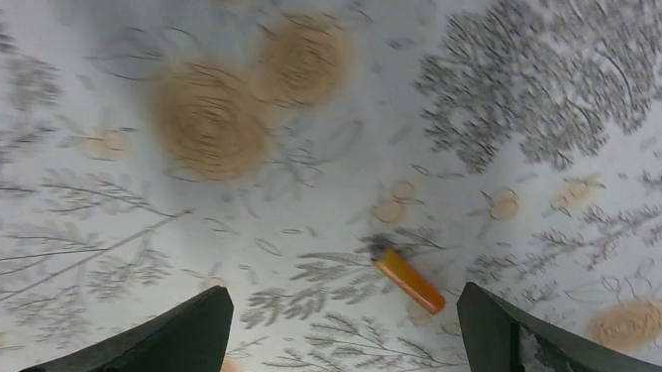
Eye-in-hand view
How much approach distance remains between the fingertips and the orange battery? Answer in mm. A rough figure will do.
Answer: 27 mm.
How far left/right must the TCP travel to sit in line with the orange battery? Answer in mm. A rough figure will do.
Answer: Right 28 mm.
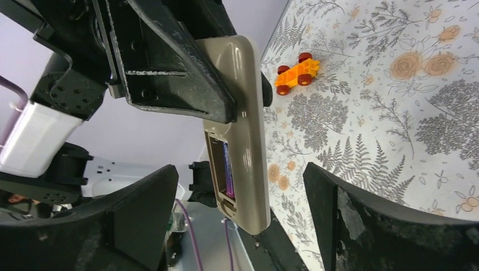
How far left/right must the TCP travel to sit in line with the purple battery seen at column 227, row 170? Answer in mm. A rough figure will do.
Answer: Left 8 mm.
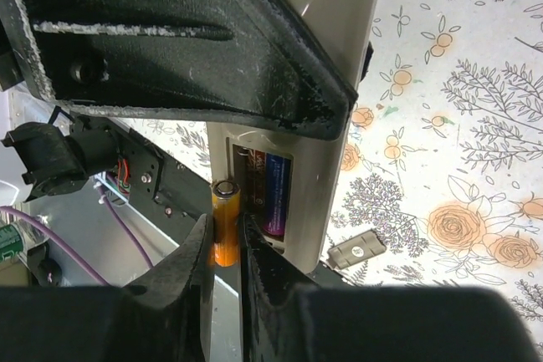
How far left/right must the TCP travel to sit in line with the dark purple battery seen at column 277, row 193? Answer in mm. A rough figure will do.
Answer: Right 18 mm.
